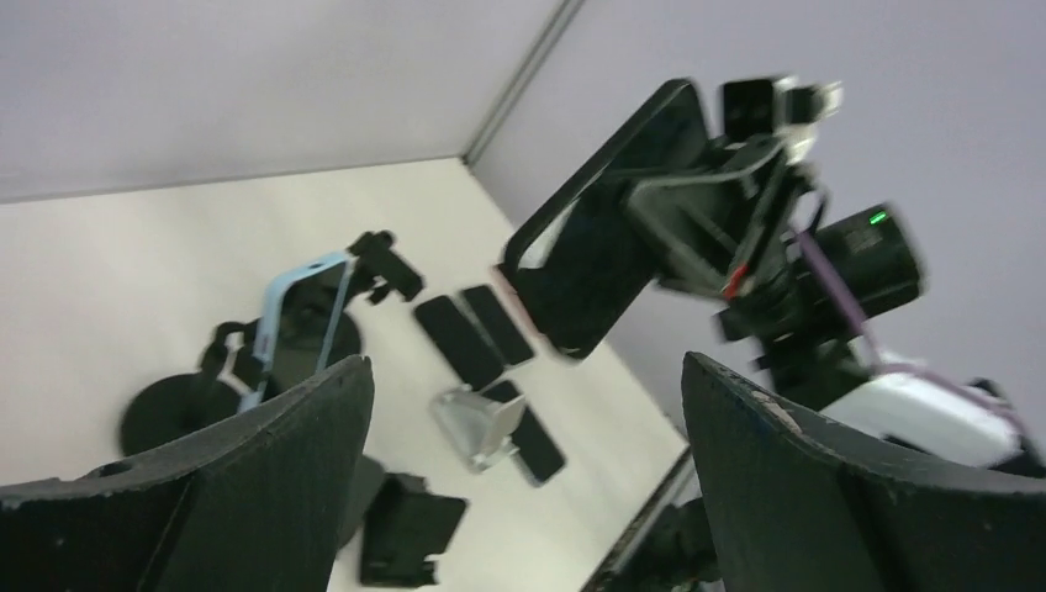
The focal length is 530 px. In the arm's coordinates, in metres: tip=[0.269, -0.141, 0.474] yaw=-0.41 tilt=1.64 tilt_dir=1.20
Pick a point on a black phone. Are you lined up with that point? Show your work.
Black phone: pixel (601, 262)
Where the gripper would land if lowered vertically: below the picture
Gap right in the picture ≈ 0.059 m
Gap up in the picture ≈ 0.101 m
Picture right, in the arm's axes = (cos(yaw), sin(yaw)) = (cos(-0.41), sin(-0.41)) = (0.917, -0.399)
Picture up, in the arm's axes = (-sin(yaw), cos(yaw)) = (0.399, 0.917)
Move = gap right * picture right + gap up * picture up = 0.059 * (0.917, -0.399) + 0.101 * (0.399, 0.917) = (0.094, 0.069) m
Goal = tip + move = (0.269, -0.141) + (0.094, 0.069) = (0.363, -0.072) m
Length of the move = sqrt(0.094^2 + 0.069^2) = 0.117 m
Lined up (within 0.02 m)? 0.117 >= 0.02, so no
